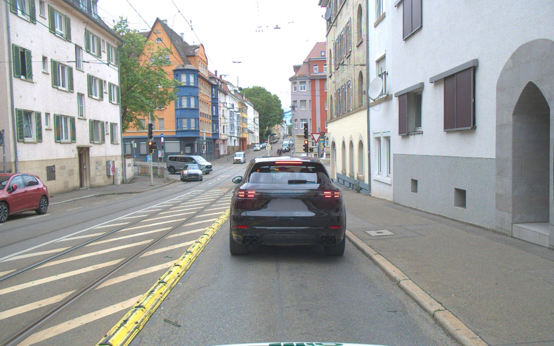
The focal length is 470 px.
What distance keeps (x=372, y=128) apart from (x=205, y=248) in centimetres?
1350

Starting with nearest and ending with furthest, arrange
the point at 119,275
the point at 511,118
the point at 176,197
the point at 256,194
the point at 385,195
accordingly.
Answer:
1. the point at 119,275
2. the point at 256,194
3. the point at 511,118
4. the point at 385,195
5. the point at 176,197

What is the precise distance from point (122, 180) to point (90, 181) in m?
6.60

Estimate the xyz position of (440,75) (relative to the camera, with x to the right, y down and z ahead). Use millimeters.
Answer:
(3975, -2256, 11657)

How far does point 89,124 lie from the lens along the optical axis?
31.0 metres

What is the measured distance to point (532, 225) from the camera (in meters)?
8.18

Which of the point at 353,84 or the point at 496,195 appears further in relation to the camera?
the point at 353,84

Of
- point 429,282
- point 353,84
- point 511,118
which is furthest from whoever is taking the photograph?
point 353,84

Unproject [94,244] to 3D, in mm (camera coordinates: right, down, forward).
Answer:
(-3817, 1438, 9486)

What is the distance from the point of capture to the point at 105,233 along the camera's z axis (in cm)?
1092

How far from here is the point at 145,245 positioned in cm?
917

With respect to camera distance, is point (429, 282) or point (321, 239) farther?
point (321, 239)

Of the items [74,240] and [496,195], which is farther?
[74,240]

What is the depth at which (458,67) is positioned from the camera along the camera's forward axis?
10.5m

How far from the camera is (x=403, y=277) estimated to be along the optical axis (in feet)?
20.3

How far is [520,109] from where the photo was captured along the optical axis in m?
8.31

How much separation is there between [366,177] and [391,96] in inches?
232

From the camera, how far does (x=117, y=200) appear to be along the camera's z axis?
23.0 metres

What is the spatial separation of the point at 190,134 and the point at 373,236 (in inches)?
2637

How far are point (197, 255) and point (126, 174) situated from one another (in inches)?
1337

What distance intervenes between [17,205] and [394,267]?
13.0 m

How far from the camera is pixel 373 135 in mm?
20311

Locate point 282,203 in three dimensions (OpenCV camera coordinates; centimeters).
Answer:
(2, 50, 730)
